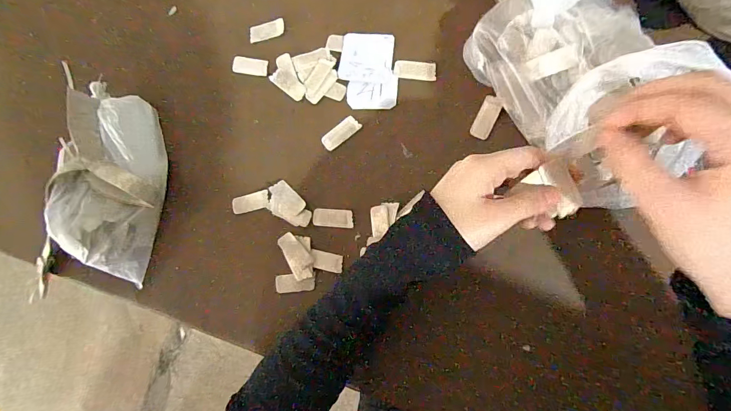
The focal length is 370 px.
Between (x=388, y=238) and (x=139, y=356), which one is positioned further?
(x=139, y=356)

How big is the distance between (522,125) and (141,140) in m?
0.39

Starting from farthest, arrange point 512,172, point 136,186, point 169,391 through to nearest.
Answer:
point 169,391, point 136,186, point 512,172

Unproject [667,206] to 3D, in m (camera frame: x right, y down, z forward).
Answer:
(0.164, 0.001, 0.211)

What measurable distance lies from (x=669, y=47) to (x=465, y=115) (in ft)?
0.50

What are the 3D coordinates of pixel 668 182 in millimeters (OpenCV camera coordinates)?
(163, -13, 209)

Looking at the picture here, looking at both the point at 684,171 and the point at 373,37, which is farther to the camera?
the point at 373,37

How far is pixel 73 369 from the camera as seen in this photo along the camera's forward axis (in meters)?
1.22

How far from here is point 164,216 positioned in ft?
1.32

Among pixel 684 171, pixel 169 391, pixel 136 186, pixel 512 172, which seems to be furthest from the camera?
pixel 169 391

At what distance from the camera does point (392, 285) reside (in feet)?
1.25

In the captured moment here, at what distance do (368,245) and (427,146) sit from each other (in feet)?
0.37

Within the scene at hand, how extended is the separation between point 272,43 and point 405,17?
142 mm

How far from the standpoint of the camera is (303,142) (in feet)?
1.26

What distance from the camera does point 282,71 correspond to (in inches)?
15.27

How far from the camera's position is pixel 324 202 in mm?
380

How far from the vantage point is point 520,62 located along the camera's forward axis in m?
0.32

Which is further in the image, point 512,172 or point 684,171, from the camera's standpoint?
point 512,172

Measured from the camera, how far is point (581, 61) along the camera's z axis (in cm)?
29.0

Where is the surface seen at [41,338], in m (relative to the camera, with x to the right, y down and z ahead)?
(-1.117, 0.461, 1.237)

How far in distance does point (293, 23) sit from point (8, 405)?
163.8 cm

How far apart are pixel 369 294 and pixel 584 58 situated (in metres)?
0.27

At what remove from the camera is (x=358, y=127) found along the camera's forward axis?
1.236 feet
